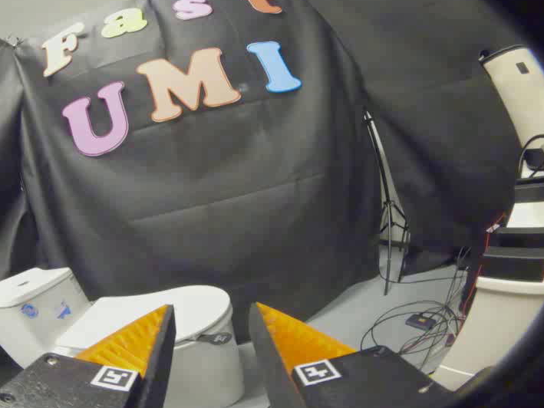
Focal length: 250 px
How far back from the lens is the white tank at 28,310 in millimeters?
Approx. 232 millimeters.
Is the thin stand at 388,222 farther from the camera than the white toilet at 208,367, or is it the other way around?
The thin stand.
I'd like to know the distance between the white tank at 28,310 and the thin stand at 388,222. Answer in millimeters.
Approx. 1469 millimeters.
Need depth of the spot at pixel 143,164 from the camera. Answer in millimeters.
Approx. 759 millimeters.
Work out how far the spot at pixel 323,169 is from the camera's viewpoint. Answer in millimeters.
Approx. 934 millimeters.
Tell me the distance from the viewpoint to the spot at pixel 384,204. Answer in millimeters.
Approx. 1250 millimeters.
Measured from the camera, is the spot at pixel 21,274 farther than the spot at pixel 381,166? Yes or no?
No.
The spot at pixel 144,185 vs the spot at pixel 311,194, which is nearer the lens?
The spot at pixel 144,185.
